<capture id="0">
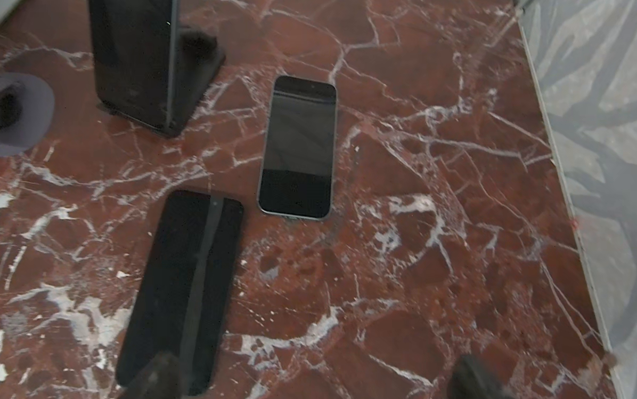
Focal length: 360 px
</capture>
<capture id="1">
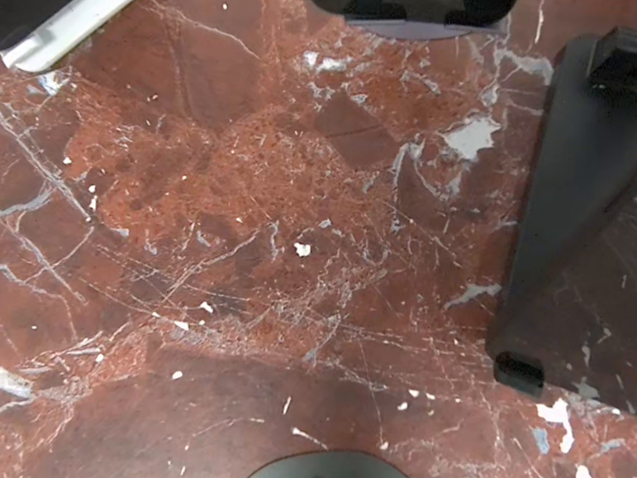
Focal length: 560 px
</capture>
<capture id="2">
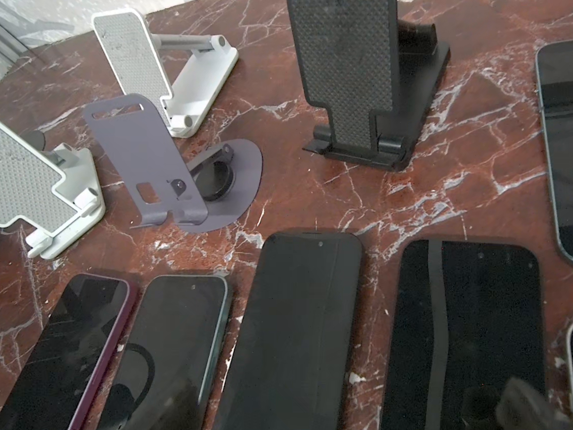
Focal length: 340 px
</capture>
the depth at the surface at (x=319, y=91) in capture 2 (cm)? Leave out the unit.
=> 22.0
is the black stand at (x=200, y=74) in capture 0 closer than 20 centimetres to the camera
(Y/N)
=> N.
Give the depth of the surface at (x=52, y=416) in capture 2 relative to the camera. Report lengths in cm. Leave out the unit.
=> 25.9
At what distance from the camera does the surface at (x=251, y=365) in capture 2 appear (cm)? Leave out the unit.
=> 21.0
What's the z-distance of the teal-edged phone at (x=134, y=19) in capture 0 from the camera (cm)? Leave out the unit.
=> 25.7
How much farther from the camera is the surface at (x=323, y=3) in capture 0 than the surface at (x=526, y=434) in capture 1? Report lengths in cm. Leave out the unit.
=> 23.4
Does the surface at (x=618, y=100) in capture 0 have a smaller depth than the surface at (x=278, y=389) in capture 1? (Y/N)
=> N.
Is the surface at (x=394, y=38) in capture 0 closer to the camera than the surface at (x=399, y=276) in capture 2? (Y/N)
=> N.
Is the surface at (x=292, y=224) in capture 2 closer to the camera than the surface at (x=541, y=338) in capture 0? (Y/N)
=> Y.
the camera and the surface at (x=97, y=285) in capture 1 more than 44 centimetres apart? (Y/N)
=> N.
